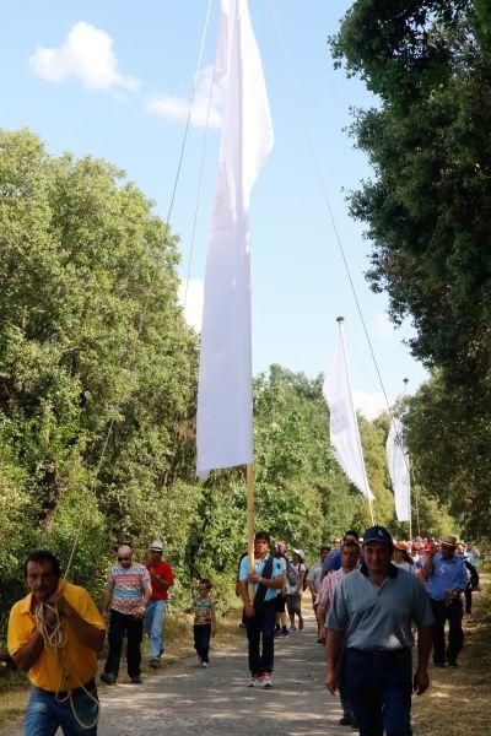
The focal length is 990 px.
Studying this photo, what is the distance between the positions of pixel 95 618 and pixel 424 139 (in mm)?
9141

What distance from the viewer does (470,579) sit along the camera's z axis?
2241 cm

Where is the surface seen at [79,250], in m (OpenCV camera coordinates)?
(-5.47, -3.85, 32.62)

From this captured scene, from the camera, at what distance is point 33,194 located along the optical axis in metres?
31.4

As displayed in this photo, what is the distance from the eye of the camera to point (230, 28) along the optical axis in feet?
38.8

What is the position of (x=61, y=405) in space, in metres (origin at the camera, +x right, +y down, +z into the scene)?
(-5.54, 1.13, 29.95)

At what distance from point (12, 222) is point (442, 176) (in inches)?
781

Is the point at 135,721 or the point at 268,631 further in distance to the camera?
the point at 268,631

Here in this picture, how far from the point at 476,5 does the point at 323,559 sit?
11432 mm

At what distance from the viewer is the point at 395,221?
14461mm

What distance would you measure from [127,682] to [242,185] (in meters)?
6.94

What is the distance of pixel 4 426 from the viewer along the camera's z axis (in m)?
28.3

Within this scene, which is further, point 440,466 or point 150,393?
point 150,393

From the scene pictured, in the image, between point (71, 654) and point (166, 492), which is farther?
point (166, 492)

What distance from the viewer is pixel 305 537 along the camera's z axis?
55.7 m

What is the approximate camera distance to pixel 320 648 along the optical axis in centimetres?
1912

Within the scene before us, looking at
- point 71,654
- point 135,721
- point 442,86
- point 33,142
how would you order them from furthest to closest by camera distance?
point 33,142 > point 442,86 > point 135,721 > point 71,654

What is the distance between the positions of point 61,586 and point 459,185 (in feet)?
27.4

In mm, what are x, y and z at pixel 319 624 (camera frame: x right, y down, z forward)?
(883, 3056, 11797)

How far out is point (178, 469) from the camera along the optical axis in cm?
3206

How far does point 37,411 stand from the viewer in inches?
1165

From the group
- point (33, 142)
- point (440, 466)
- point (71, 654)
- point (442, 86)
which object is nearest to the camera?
point (71, 654)

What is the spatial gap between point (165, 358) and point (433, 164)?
22.3 m
